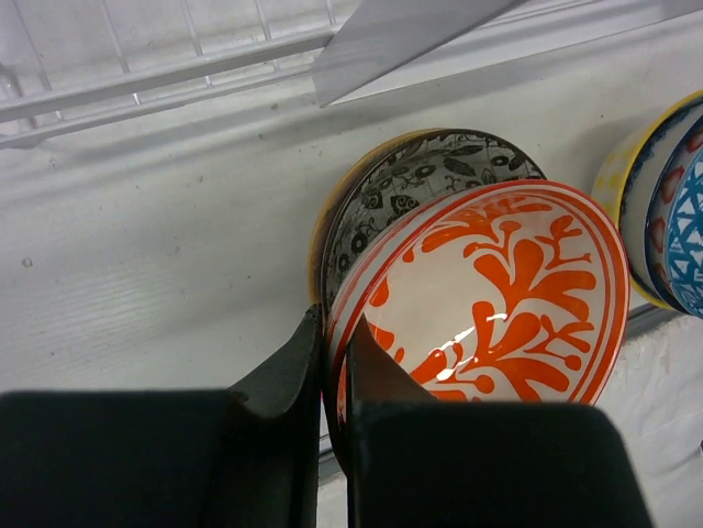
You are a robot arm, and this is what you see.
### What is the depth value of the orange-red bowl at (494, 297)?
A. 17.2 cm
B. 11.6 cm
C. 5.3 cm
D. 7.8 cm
A. 17.2 cm

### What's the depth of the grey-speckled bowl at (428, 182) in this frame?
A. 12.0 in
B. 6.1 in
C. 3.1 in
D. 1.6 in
B. 6.1 in

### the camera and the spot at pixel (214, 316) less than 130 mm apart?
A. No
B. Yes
A. No

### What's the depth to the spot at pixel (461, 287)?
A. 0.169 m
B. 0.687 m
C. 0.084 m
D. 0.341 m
A. 0.169 m

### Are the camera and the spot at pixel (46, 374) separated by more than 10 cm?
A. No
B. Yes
B. Yes

